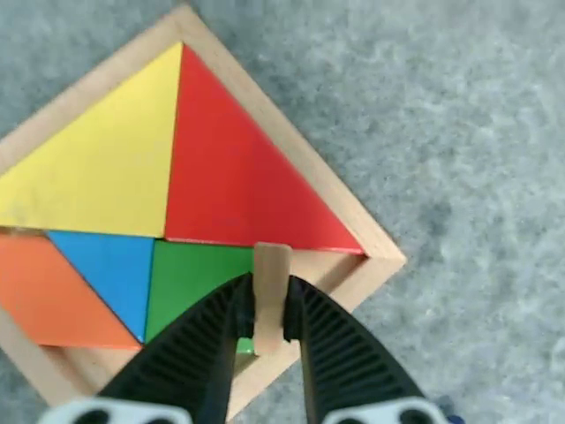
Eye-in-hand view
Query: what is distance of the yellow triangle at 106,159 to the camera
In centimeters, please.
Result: 13.2
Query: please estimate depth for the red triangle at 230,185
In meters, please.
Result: 0.135
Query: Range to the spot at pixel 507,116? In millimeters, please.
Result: 154
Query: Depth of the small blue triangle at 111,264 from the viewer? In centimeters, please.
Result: 13.0
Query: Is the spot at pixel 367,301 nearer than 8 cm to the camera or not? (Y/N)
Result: N
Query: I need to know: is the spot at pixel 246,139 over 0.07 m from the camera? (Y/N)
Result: Y
